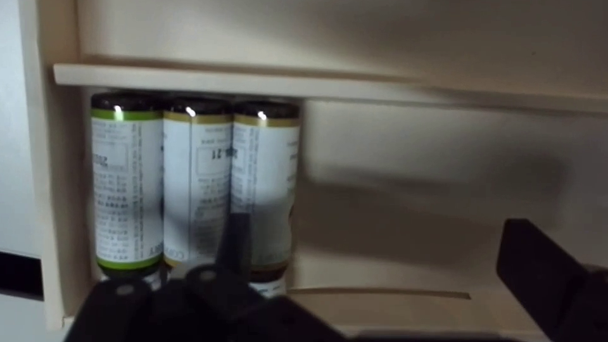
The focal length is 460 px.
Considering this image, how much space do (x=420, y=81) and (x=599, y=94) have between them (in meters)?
0.071

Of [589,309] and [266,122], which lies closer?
[589,309]

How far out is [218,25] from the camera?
6.50 inches

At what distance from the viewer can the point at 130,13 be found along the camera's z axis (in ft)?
0.530

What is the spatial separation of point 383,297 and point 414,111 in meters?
0.077

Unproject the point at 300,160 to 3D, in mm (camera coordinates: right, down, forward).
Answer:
(-1, -4, 179)

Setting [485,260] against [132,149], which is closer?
[132,149]

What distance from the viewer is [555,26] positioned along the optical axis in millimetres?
176

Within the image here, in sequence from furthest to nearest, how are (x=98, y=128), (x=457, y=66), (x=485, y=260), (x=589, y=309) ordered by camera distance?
(x=485, y=260)
(x=457, y=66)
(x=98, y=128)
(x=589, y=309)

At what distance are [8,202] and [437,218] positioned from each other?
0.169 meters

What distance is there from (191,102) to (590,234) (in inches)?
6.73

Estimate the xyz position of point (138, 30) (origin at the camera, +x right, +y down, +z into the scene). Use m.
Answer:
(-0.058, -0.049, 0.163)

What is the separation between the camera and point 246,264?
13.4 cm

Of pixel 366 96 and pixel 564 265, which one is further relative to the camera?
pixel 366 96

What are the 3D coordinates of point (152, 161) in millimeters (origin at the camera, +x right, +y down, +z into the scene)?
(-52, -3, 159)

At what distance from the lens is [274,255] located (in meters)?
0.167

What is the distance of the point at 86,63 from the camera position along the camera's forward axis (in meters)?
0.165

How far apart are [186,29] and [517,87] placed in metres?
0.125

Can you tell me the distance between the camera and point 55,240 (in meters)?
0.157

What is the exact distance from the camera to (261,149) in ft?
0.518

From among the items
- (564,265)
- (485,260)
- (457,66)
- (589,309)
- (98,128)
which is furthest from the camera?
(485,260)

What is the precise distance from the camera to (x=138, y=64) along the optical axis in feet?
0.545
